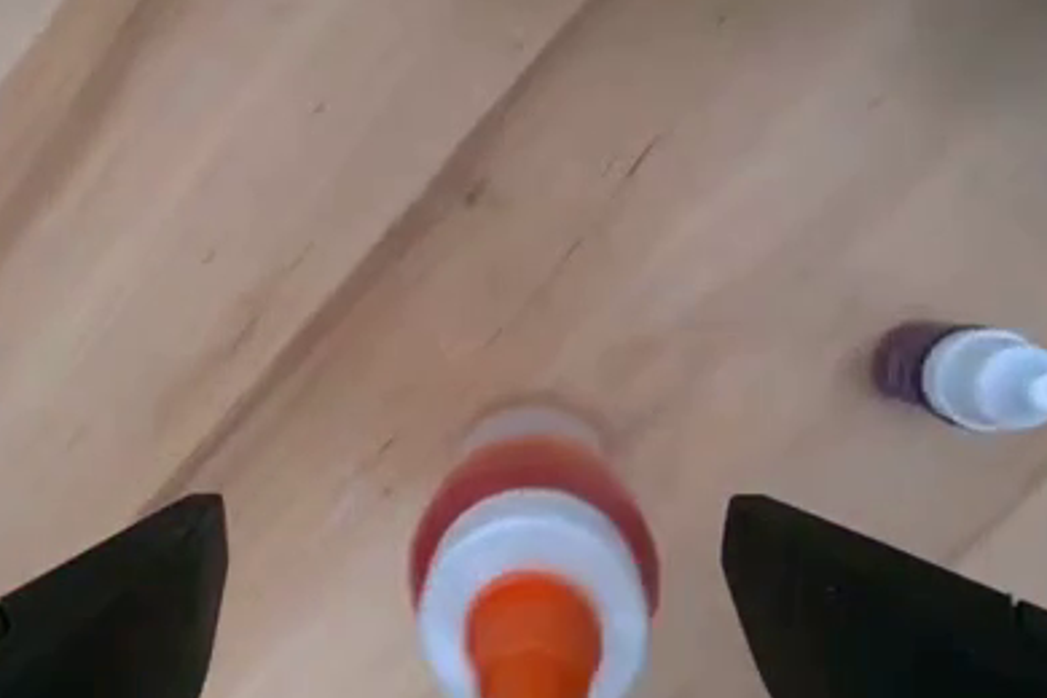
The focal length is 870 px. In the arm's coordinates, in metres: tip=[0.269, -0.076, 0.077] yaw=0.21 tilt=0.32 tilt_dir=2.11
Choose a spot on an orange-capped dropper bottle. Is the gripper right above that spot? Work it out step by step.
Orange-capped dropper bottle: pixel (530, 602)
Spot straight below the gripper: (482, 540)
Offset right in the image ≈ 0.006 m
Offset up in the image ≈ -0.004 m
Image right, in the arm's axes = (cos(yaw), sin(yaw)) = (cos(0.21), sin(0.21)) = (0.978, 0.208)
Image up, in the arm's axes = (-sin(yaw), cos(yaw)) = (-0.208, 0.978)
Move = offset right × image right + offset up × image up = 0.006 × (0.978, 0.208) + (-0.004) × (-0.208, 0.978) = (0.007, -0.003) m
Target = tip + move = (0.269, -0.076) + (0.007, -0.003) = (0.276, -0.079) m
Distance to move = √(0.007² + (-0.003)²) = 0.008 m
Lined up (within 0.02 m)? 0.008 < 0.02, so yes
